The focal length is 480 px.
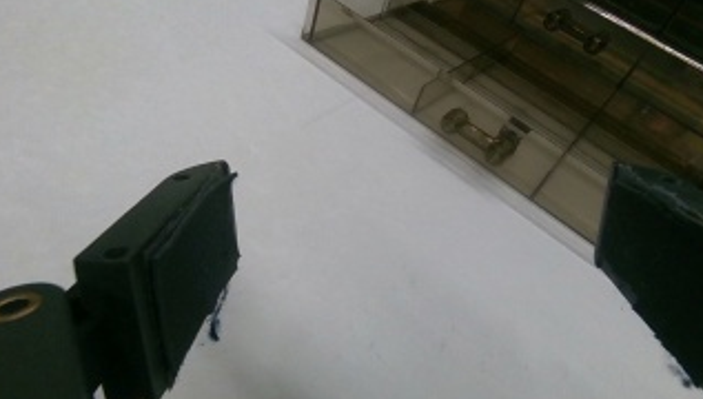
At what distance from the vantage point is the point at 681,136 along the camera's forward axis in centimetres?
27.1

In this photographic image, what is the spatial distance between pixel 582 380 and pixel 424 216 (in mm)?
80

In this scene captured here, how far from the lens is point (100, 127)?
17.8cm

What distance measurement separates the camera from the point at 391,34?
29.9cm

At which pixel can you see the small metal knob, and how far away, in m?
[480, 138], 0.219 m

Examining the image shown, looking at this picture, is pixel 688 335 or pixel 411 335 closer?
pixel 688 335

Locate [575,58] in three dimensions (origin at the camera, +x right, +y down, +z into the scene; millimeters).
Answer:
(126, -79, 260)

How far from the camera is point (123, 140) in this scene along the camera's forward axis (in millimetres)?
177

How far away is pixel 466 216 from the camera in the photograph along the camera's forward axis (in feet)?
0.666

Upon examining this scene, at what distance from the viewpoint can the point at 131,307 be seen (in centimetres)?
6.7

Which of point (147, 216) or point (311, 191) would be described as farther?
point (311, 191)

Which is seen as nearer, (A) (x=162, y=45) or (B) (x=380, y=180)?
(B) (x=380, y=180)

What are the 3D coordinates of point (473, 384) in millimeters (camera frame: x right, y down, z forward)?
(38, 57, 149)

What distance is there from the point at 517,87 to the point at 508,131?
102mm

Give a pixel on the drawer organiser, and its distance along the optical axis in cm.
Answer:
(577, 54), 25.7 cm

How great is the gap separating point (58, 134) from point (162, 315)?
0.130 m

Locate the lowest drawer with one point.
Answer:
(431, 58)

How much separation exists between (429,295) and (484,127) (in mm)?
90

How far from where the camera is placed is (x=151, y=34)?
0.748 ft

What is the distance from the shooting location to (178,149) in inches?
7.14
